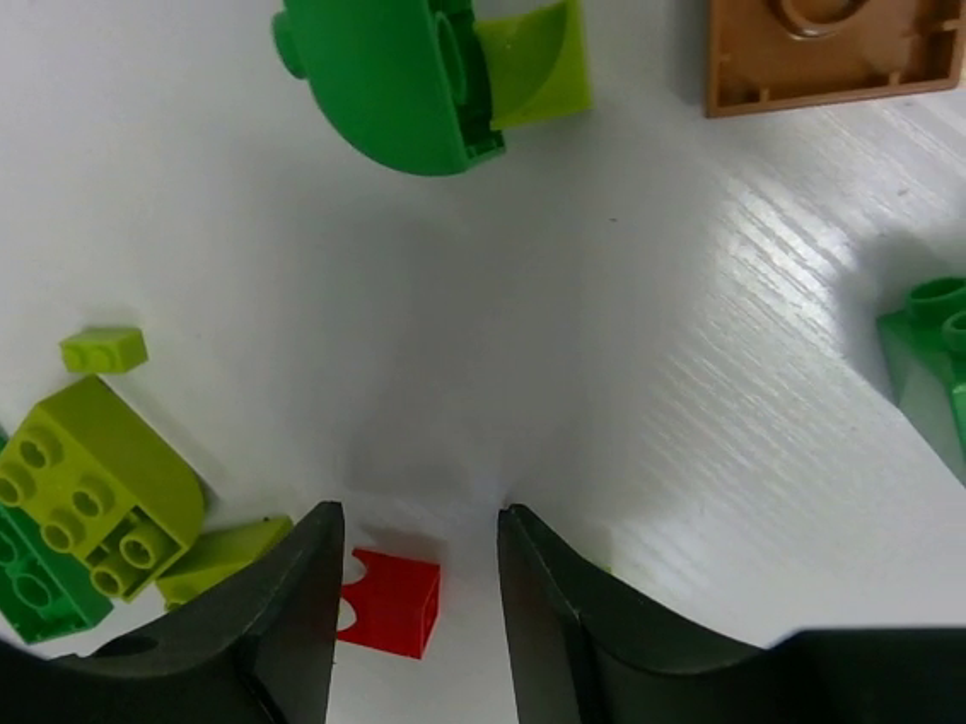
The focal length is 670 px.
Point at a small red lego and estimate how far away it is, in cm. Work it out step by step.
Pixel: (395, 598)
Edges: (379, 649), (399, 559)
Apparent size = √((399 - 379)² + (649 - 559)²) = 92 px
Actual size ≈ 2.1 cm
Distance from the camera = focal length · actual size / apparent size = 670 · 2.1 / 92 = 15.3 cm
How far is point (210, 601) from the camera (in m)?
0.090
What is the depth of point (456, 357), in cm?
13.8
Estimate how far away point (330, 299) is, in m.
0.140
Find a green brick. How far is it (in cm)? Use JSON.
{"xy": [38, 588], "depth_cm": 19.6}
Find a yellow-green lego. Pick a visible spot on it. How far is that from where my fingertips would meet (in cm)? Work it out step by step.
Where the fingertips would meet: pixel (419, 516), depth ≈ 14.9 cm
Yellow-green lego: pixel (115, 499), depth ≈ 15.5 cm
Forward = object depth - fingertip depth = 15.5 - 14.9 = 0.6 cm
Right of the fingertips ≈ -7.1 cm
Down from the fingertips ≈ -0.3 cm
Distance = √(forward² + right² + down²) = √(0.6² + (-7.1)² + (-0.3)²) = 7.1 cm
